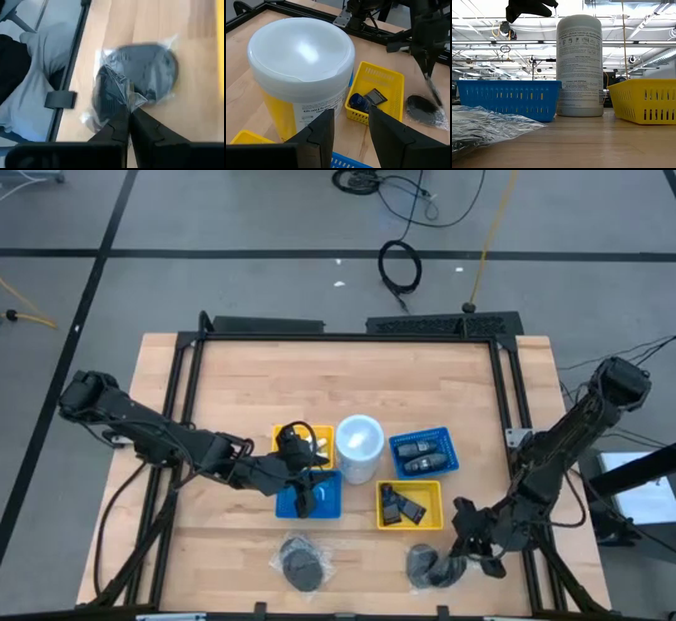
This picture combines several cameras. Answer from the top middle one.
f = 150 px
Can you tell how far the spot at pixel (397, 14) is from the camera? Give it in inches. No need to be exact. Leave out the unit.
93
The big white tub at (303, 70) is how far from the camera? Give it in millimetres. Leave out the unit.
126
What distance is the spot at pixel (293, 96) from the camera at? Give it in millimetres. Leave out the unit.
130
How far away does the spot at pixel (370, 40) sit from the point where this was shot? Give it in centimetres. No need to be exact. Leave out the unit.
55
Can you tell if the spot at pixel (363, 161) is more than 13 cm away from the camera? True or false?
true
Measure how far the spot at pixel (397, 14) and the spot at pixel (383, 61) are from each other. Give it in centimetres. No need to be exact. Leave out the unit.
227
